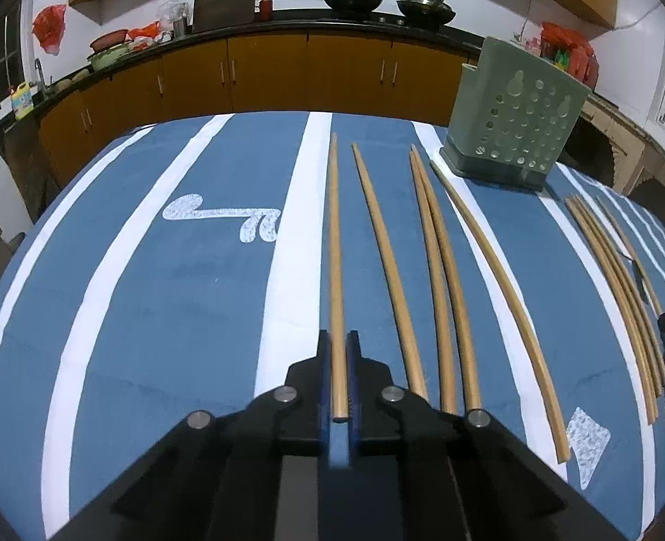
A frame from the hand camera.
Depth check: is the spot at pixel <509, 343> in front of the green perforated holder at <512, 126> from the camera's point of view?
yep
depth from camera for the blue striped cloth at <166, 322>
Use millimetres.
131 millimetres
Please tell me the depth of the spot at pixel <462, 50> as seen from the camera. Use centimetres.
90.2 centimetres
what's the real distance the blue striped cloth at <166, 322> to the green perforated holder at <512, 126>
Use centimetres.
30.9 centimetres
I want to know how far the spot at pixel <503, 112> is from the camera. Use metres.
0.184 metres
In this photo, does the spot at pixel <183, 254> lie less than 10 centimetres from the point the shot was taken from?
nope
